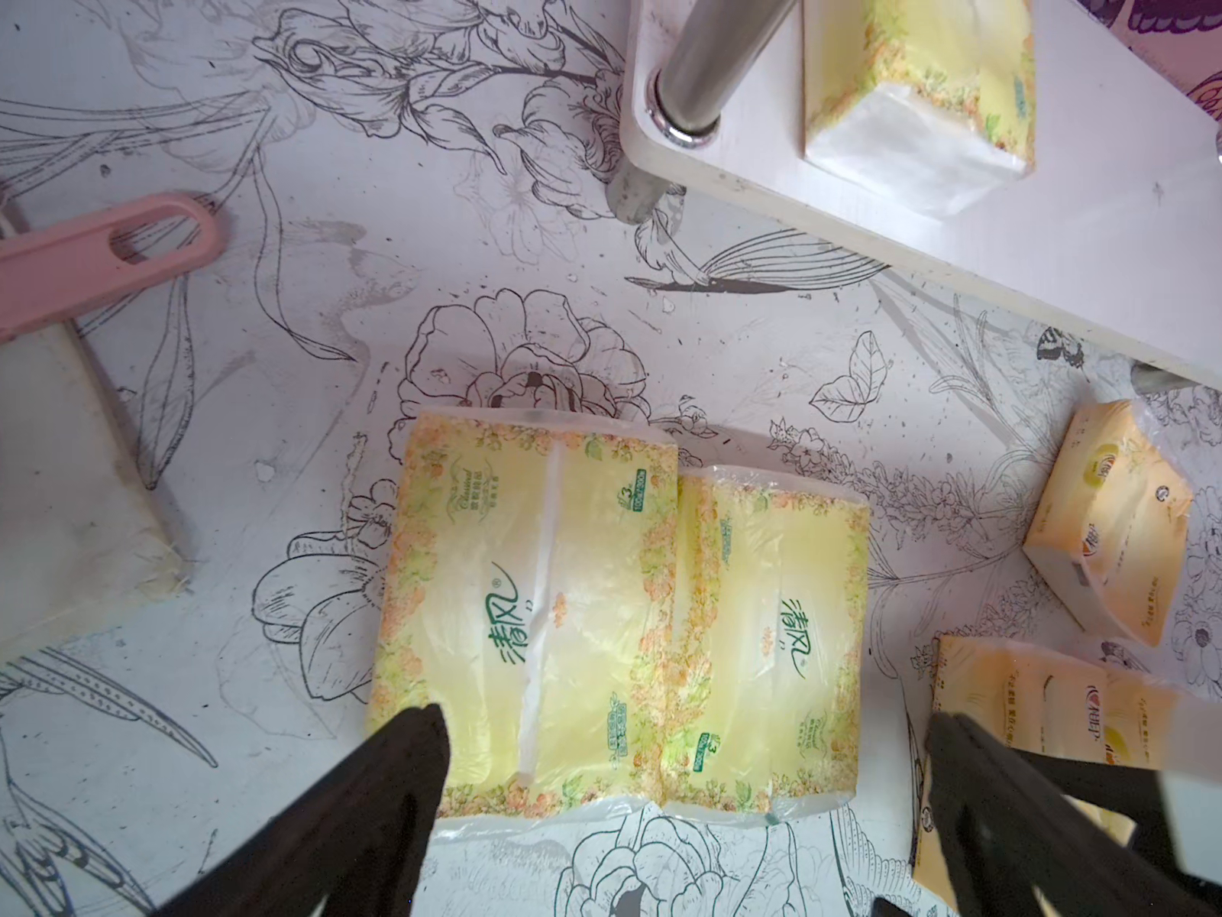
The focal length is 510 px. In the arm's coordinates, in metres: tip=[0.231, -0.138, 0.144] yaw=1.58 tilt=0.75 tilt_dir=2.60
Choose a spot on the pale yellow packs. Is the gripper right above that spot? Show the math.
Pale yellow packs: at (527, 604)
Going straight down, the gripper lands at: (570, 645)
Gap right in the image ≈ -0.015 m
Gap up in the image ≈ 0.014 m
Image right, in the arm's axes = (cos(yaw), sin(yaw)) = (cos(1.58), sin(1.58)) = (-0.009, 1.000)
Image up, in the arm's axes = (-sin(yaw), cos(yaw)) = (-1.000, -0.009)
Move = gap right × image right + gap up × image up = -0.015 × (-0.009, 1.000) + 0.014 × (-1.000, -0.009) = (-0.014, -0.015) m
New position = tip + move = (0.231, -0.138) + (-0.014, -0.015) = (0.217, -0.153) m
Distance to move = √((-0.014)² + (-0.015)²) = 0.021 m
Lined up (within 0.02 m)? 0.021 ≥ 0.02, so no
